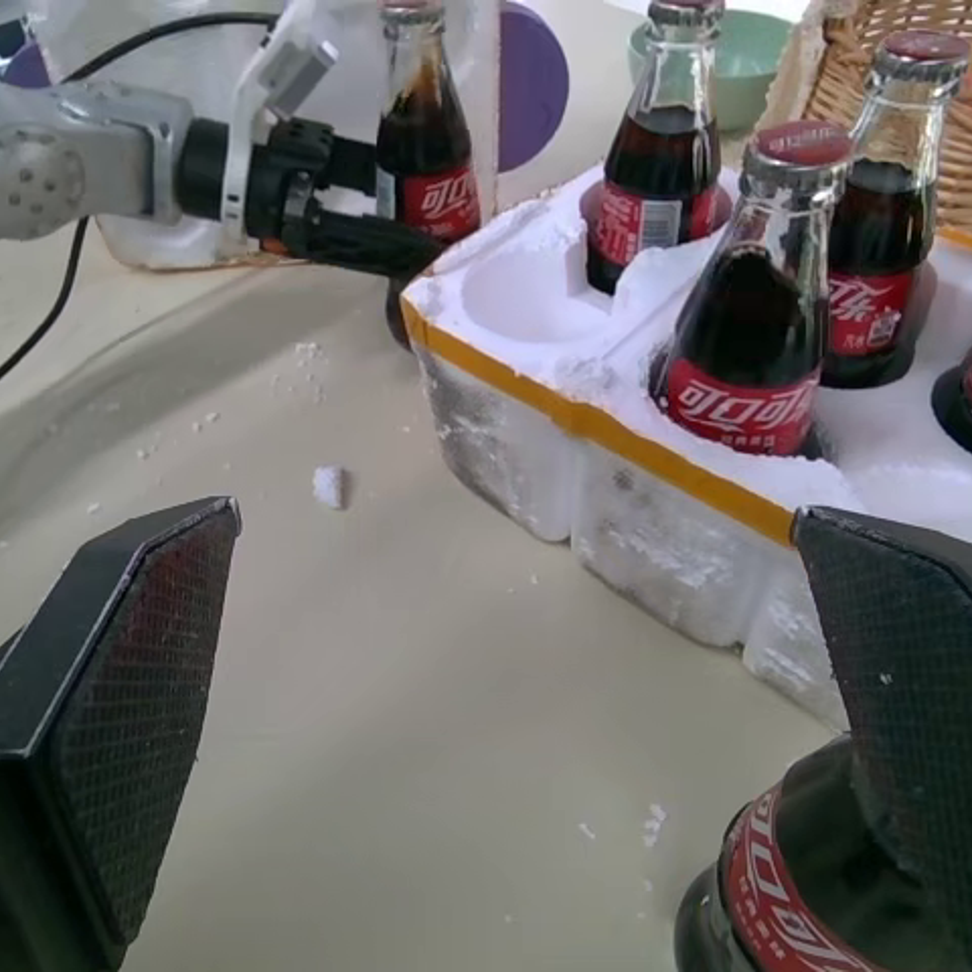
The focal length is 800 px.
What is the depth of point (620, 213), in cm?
33.6
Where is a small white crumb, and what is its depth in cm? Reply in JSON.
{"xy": [331, 476], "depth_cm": 39.6}
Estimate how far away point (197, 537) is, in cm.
8.8
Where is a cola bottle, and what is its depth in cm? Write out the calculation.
Position in the image: (663, 160)
Endpoints: (614, 142), (716, 151)
Size in the image = sqrt((716 - 614)^2 + (151 - 142)^2) = 102 px
Actual size ≈ 4.1 cm
Distance = focal length * actual size / size in the image = 800 * 4.1 / 102 = 32.2 cm
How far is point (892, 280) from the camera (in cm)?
27.8
